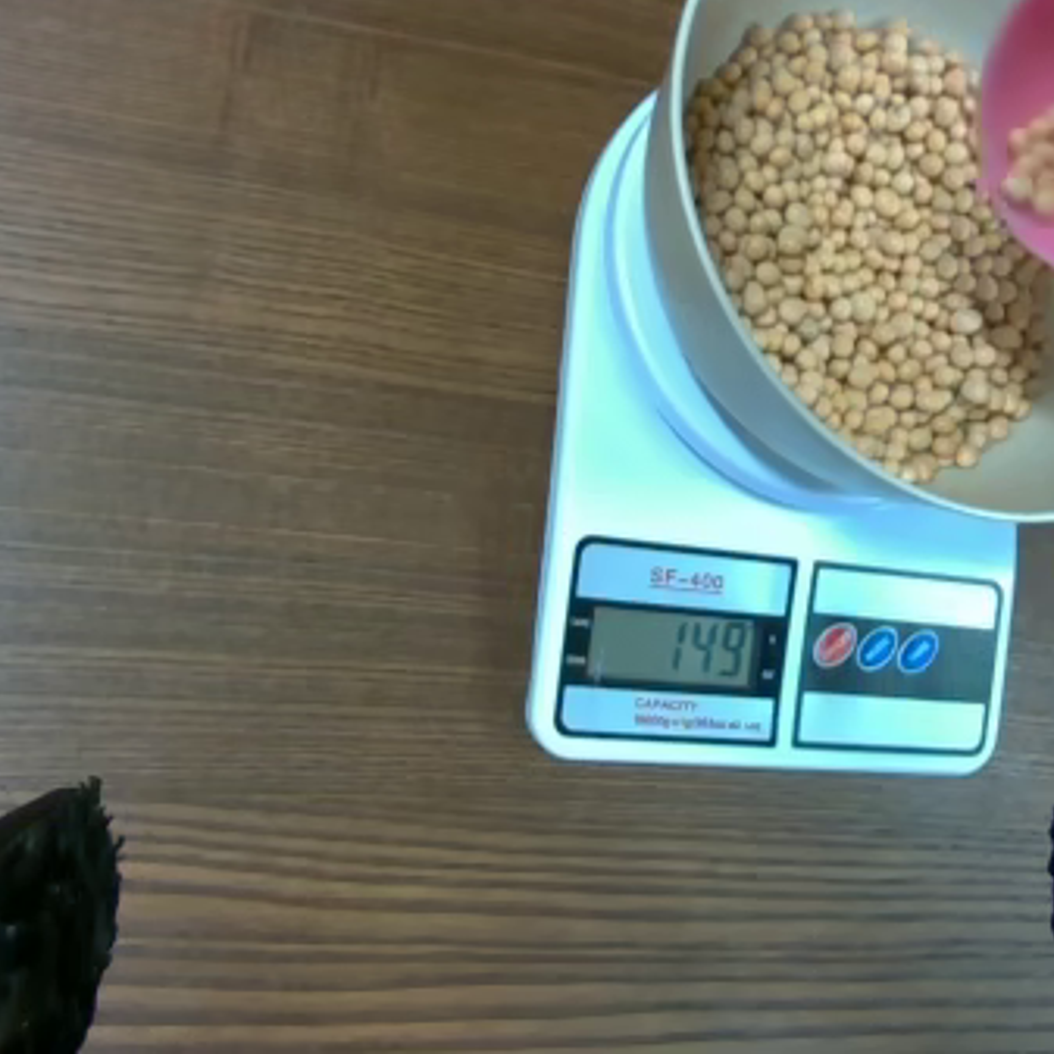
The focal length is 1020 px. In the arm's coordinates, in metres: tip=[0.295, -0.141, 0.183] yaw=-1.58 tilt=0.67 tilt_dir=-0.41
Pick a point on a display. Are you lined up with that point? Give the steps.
Display: pixel (686, 648)
Where the gripper would land if it went straight down: (400, 717)
Gap right in the image ≈ 0.077 m
Gap up in the image ≈ 0.019 m
Image right, in the arm's axes = (cos(yaw), sin(yaw)) = (cos(-1.58), sin(-1.58)) = (-0.009, -1.000)
Image up, in the arm's axes = (-sin(yaw), cos(yaw)) = (1.000, -0.009)
Move = gap right × image right + gap up × image up = 0.077 × (-0.009, -1.000) + 0.019 × (1.000, -0.009) = (0.018, -0.077) m
New position = tip + move = (0.295, -0.141) + (0.018, -0.077) = (0.313, -0.218) m
Length of the move = √(0.018² + (-0.077)²) = 0.079 m
Lined up (within 0.02 m)? 0.079 ≥ 0.02, so no
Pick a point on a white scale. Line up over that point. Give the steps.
White scale: pixel (770, 611)
Where the gripper would land if it went straight down: (400, 717)
Gap right in the image ≈ 0.103 m
Gap up in the image ≈ 0.030 m
Image right, in the arm's axes = (cos(yaw), sin(yaw)) = (cos(-1.58), sin(-1.58)) = (-0.009, -1.000)
Image up, in the arm's axes = (-sin(yaw), cos(yaw)) = (1.000, -0.009)
Move = gap right × image right + gap up × image up = 0.103 × (-0.009, -1.000) + 0.030 × (1.000, -0.009) = (0.029, -0.103) m
New position = tip + move = (0.295, -0.141) + (0.029, -0.103) = (0.324, -0.244) m
Length of the move = √(0.029² + (-0.103)²) = 0.107 m
Lined up to begin with (within 0.02 m)? 0.107 ≥ 0.02, so no
